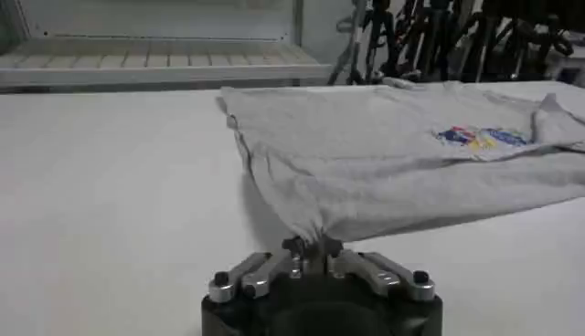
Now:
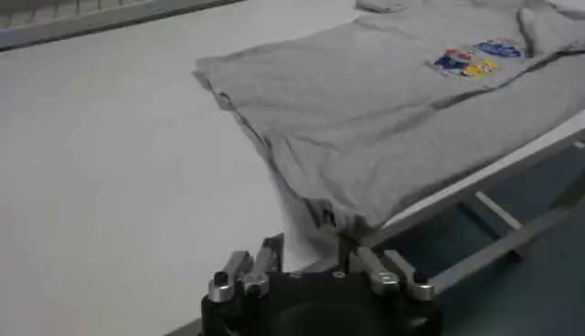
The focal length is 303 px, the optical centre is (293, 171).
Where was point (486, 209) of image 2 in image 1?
out of view
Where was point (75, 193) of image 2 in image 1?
out of view
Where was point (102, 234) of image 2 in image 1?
out of view
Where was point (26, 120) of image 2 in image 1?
out of view
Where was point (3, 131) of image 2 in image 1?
out of view
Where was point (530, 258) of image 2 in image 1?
out of view
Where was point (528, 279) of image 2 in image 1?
out of view
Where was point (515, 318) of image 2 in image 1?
out of view
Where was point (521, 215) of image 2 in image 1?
out of view
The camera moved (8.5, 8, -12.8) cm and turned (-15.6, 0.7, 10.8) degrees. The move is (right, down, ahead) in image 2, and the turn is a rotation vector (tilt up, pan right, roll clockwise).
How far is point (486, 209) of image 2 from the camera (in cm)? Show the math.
Same point in image 1: out of view, so can't triangulate
Depth ≈ 109.1 cm
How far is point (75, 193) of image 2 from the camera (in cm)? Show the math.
Same point in image 1: out of view, so can't triangulate
Depth ≈ 29.5 cm
